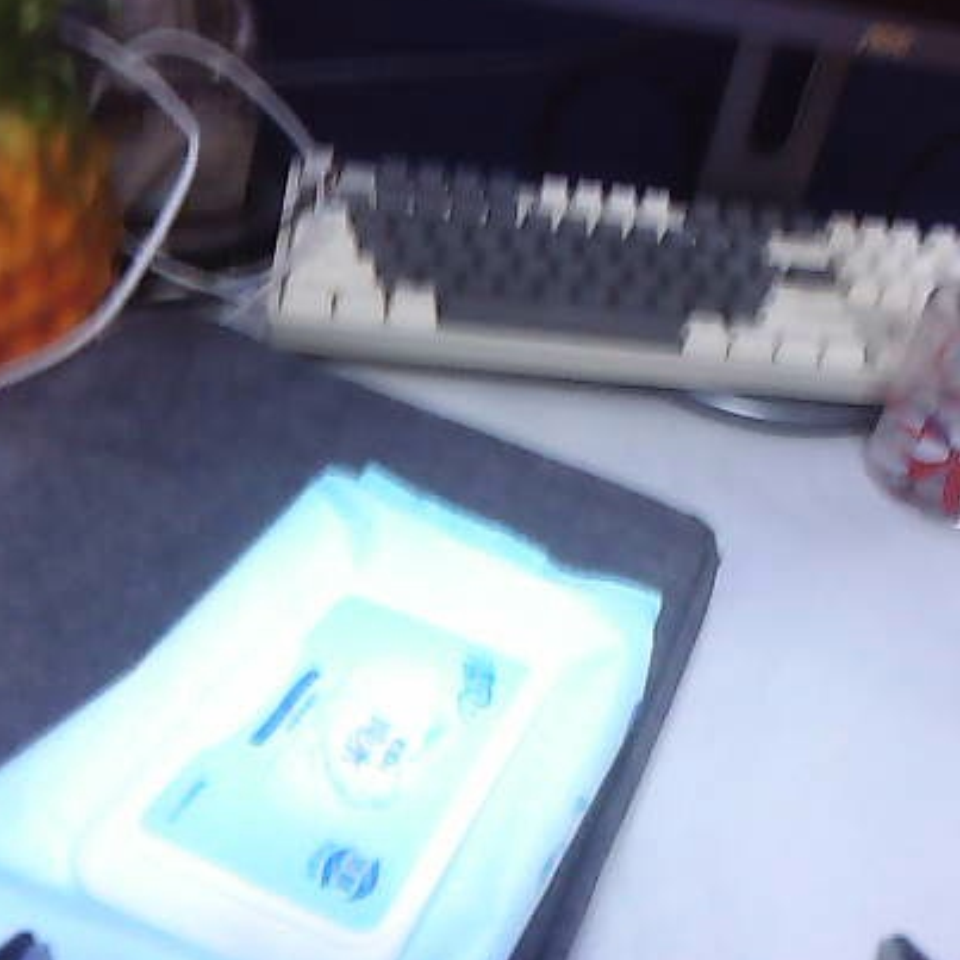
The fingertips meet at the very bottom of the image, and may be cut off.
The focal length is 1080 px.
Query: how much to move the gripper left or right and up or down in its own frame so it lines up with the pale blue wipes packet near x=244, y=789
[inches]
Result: Left: 2.5 inches, down: 3.7 inches
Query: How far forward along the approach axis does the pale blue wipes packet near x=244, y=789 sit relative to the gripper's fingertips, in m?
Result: About 0.120 meters
